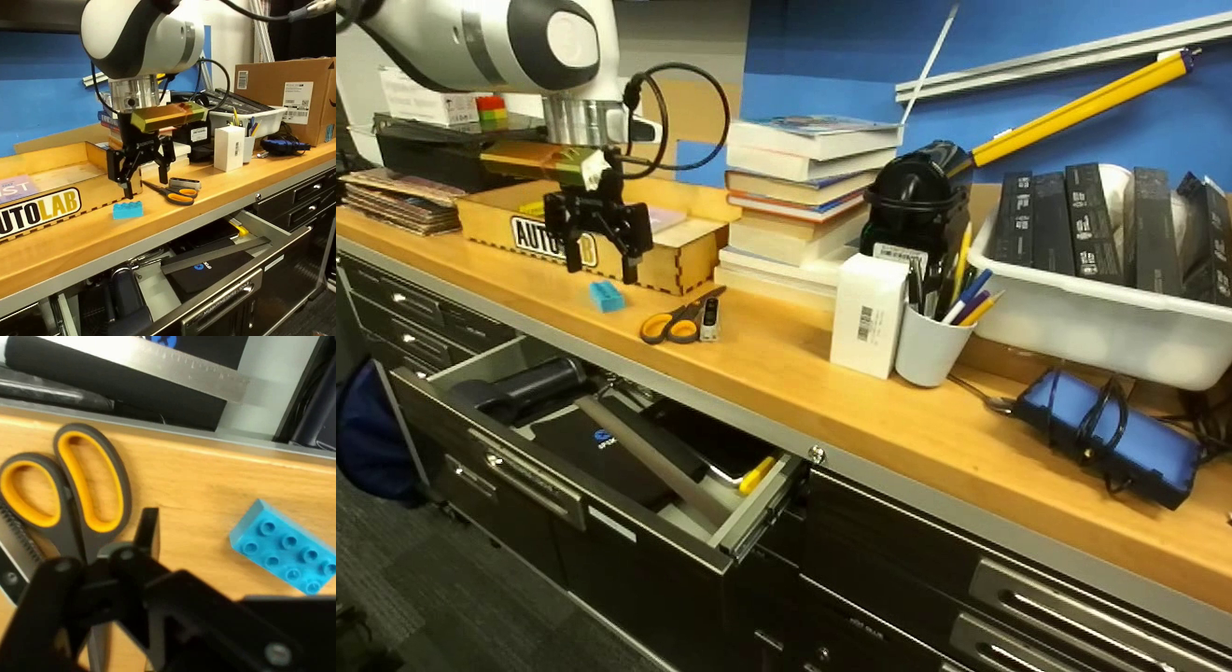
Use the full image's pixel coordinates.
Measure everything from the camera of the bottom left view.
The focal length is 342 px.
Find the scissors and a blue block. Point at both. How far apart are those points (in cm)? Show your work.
Scissors: pixel (96, 536), depth ~ 21.8 cm
Blue block: pixel (285, 548), depth ~ 21.1 cm
Difference in the image plane ~ 11.9 cm
Depth difference = 21.8 - 21.1 = 0.7 cm
Distance = sqrt(difference in the image plane**2 + depth difference**2) = sqrt(11.9**2 + 0.7**2) = 11.9 cm
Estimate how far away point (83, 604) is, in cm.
10.9
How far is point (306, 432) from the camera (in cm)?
31.9
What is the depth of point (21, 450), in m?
0.207
